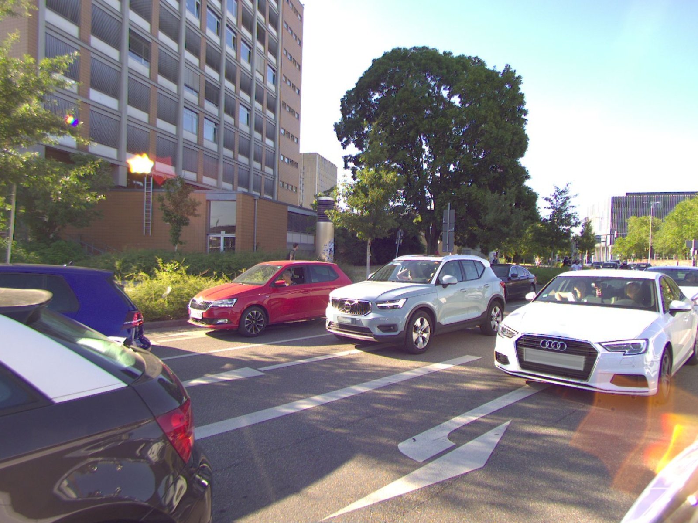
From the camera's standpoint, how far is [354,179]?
15.5 m

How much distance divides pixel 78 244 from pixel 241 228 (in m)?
9.16

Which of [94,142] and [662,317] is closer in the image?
[662,317]

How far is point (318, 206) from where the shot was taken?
2278 cm

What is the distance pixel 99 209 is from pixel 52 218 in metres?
2.76

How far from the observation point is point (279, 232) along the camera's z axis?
104 feet

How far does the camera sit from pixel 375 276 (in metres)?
8.58

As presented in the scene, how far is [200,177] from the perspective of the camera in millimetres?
42097

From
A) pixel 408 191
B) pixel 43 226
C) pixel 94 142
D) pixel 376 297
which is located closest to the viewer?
pixel 376 297

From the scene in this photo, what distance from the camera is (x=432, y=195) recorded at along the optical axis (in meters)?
38.8

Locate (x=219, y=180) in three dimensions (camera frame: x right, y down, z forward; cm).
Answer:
(-1373, -824, 4512)

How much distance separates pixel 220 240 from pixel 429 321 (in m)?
22.4

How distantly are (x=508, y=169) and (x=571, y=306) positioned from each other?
3066cm

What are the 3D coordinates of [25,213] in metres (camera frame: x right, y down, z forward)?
(-18.75, -2.65, 24.10)

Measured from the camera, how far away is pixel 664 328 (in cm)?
492

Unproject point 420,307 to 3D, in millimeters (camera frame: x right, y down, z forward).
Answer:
(1169, 734, 7174)

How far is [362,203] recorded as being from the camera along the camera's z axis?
49.1ft

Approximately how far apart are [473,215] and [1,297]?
1362 inches

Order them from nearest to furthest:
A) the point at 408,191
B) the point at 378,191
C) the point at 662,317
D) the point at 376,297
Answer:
the point at 662,317 → the point at 376,297 → the point at 378,191 → the point at 408,191

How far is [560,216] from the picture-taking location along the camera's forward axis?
1309 inches

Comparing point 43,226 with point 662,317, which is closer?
point 662,317

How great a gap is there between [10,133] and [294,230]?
2706 centimetres
